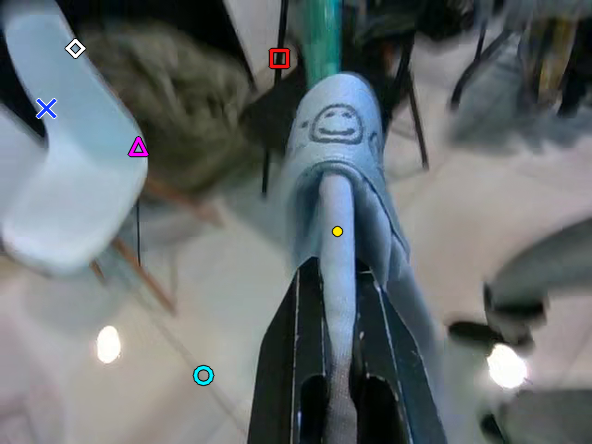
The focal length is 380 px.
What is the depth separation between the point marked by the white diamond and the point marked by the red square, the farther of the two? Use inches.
8.8 inches.
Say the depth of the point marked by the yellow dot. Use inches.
3.4 inches.
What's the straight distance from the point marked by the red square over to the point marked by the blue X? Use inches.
25.5 inches.
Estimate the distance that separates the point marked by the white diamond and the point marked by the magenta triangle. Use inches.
9.8 inches.
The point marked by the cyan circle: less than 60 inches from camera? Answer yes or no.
Yes.
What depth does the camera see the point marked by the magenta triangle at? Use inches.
37.4 inches.
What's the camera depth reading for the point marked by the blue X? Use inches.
39.6 inches.
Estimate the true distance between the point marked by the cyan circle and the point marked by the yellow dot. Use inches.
43.3 inches.
